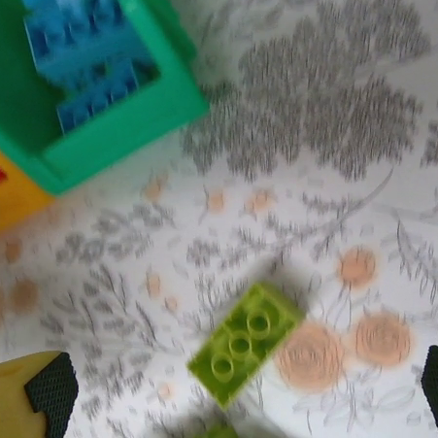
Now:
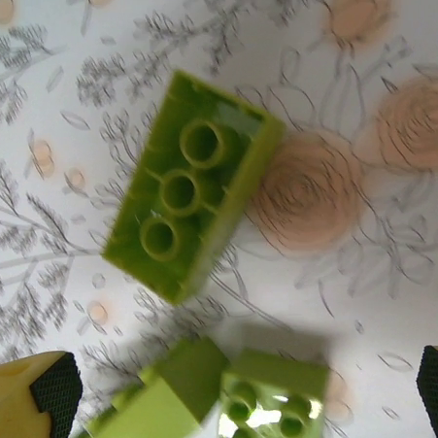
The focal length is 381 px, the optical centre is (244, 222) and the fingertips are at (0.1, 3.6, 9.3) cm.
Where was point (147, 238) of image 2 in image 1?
[215, 364]
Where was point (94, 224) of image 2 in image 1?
[176, 335]
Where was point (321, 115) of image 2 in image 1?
[327, 316]
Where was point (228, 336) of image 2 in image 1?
[245, 429]
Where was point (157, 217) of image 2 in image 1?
[224, 354]
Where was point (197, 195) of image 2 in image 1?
[250, 351]
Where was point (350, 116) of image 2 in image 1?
[342, 321]
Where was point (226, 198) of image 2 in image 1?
[266, 357]
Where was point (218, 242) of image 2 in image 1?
[254, 376]
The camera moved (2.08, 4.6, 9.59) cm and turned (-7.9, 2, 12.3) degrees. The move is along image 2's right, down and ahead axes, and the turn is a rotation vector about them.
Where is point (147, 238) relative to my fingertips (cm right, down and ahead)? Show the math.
Same point in image 1: (215, 364)
Lens distortion: small
With the camera's turn undone = (215, 364) rotated by (7.9, -2, -12.3) degrees = (227, 311)
Shift in x = 227 − 147 = 80 px
Pixels from centre = 227 − 244 = -17 px
Depth = (focal length × move right − pixels from centre × move ahead) ÷ shift = (381 × 2.08 − (-17) × 9.59) ÷ 80 = (792.48 − (-163.03)) ÷ 80 = 955.51 ÷ 80 = 11.9 cm
Right of the camera = (x − centre x) × depth ÷ focal length = (147 − 244) × 11.9 ÷ 381 = -3.0 cm
Down from the camera = (y − centre y) × depth ÷ focal length = (238 − 222) × 11.9 ÷ 381 = 0.5 cm
From the fingertips = (right, down, depth) − fingertips = (-3.0, 0.5, 11.9) − (0.1, 3.6, 9.3) = (-3.1, -3.1, 2.6) cm
Between the fingers? no
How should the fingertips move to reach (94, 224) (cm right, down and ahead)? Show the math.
Same point in image 1: (176, 335)
Lens distortion: small
With the camera's turn undone = (176, 335) rotated by (7.9, -2, -12.3) degrees = (184, 293)
Shift in x = 184 − 94 = 90 px
Pixels from centre = 184 − 244 = -60 px
Depth = (focal length × move right − pixels from centre × move ahead) ÷ shift = (381 × 2.08 − (-60) × 9.59) ÷ 90 = (792.48 − (-575.4)) ÷ 90 = 1367.88 ÷ 90 = 15.2 cm
Right of the camera = (x − centre x) × depth ÷ focal length = (94 − 244) × 15.2 ÷ 381 = -6.0 cm
Down from the camera = (y − centre y) × depth ÷ focal length = (224 − 222) × 15.2 ÷ 381 = 0.1 cm
From the fingertips = (right, down, depth) − fingertips = (-6.0, 0.1, 15.2) − (0.1, 3.6, 9.3) = (-6.1, -3.5, 5.9) cm
Between the fingers? no
